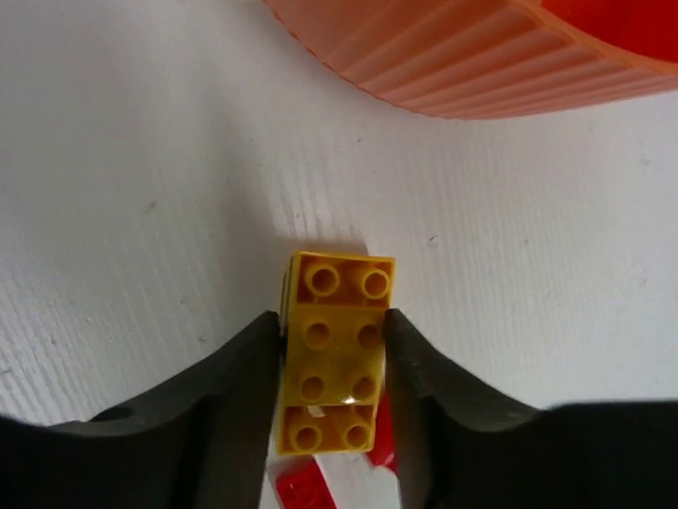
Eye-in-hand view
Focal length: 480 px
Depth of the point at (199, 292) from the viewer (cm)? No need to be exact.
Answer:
15 cm.
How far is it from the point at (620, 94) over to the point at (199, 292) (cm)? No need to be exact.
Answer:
12 cm.
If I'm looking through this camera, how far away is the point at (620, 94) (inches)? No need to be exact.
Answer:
4 in.
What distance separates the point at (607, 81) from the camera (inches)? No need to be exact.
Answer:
3 in.
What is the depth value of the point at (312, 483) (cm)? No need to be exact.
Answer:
16 cm.
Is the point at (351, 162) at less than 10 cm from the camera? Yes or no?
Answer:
No.
